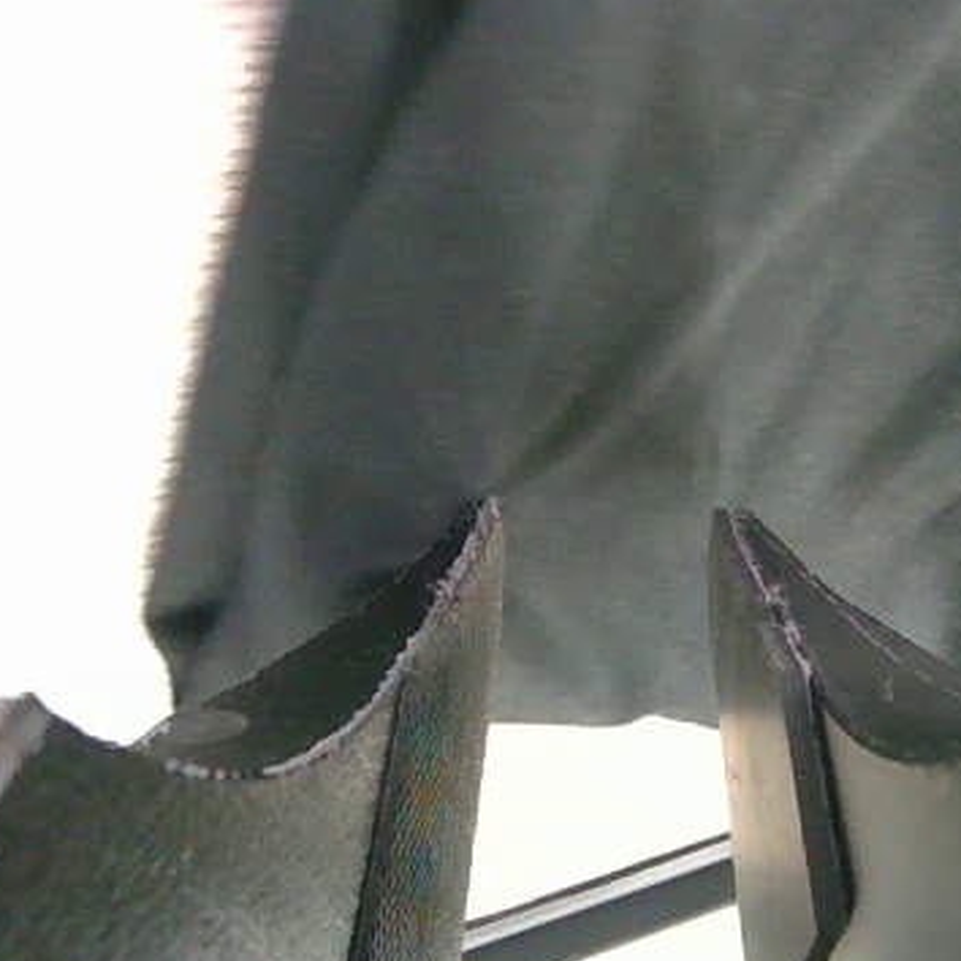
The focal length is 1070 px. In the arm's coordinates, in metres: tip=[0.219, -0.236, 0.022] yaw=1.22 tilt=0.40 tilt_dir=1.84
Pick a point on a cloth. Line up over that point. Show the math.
Cloth: pixel (937, 150)
Going straight down, the gripper lands at: (601, 503)
Offset right in the image ≈ 0.043 m
Offset up in the image ≈ 0.050 m
Image right, in the arm's axes = (cos(yaw), sin(yaw)) = (cos(1.22), sin(1.22)) = (0.344, 0.939)
Image up, in the arm's axes = (-sin(yaw), cos(yaw)) = (-0.939, 0.344)
Move = offset right × image right + offset up × image up = 0.043 × (0.344, 0.939) + 0.050 × (-0.939, 0.344) = (-0.032, 0.058) m
New position = tip + move = (0.219, -0.236) + (-0.032, 0.058) = (0.187, -0.178) m
Length of the move = √((-0.032)² + 0.058²) = 0.066 m
Lined up before the move (within 0.02 m)? 0.066 ≥ 0.02, so no
